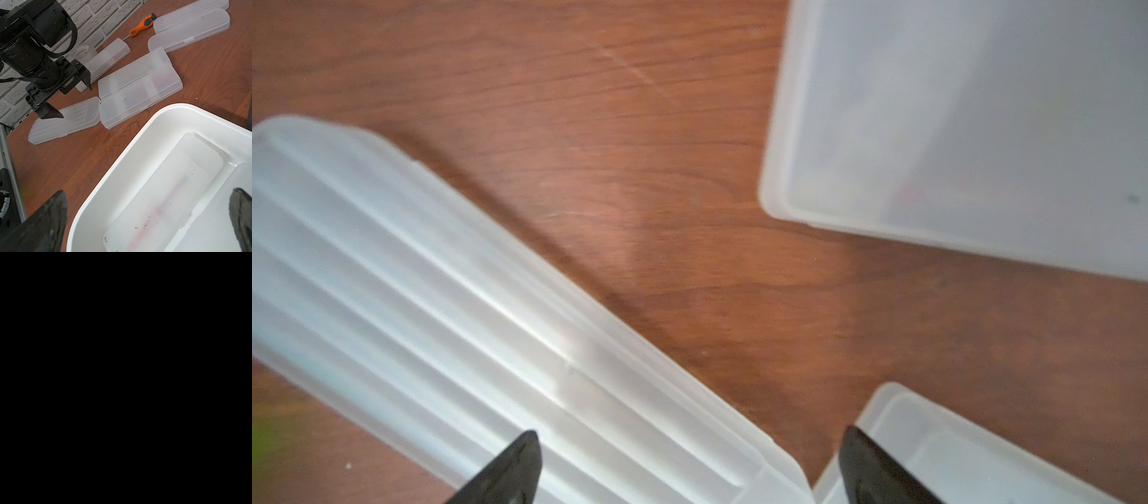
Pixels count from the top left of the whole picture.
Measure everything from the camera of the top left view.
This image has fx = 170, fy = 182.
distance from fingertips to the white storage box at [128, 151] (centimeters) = 16.8
